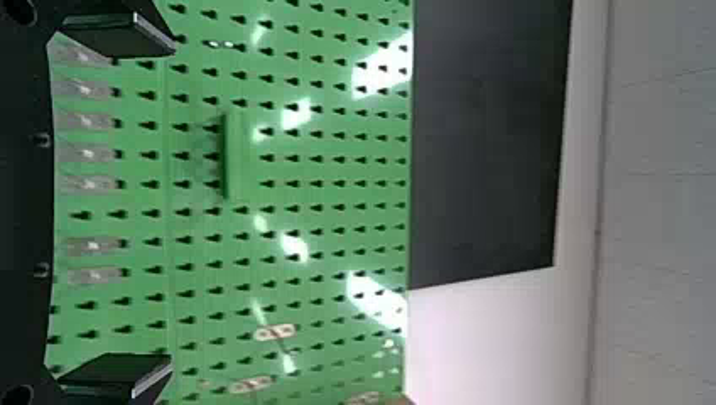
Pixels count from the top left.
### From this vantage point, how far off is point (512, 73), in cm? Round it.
That's 103 cm.

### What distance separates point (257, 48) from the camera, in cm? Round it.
It's roughly 67 cm from the lens.

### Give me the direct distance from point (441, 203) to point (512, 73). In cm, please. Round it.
About 43 cm, straight-line.

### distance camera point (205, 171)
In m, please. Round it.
It's 0.65 m away.

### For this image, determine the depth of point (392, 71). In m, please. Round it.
Looks like 0.79 m.

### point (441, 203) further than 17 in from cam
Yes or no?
yes

